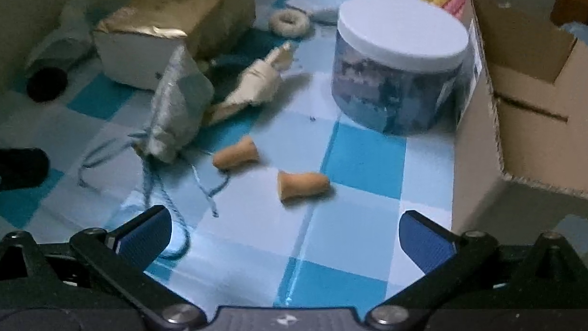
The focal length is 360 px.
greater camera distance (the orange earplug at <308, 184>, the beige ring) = beige ring
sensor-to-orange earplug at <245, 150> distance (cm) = 21.6
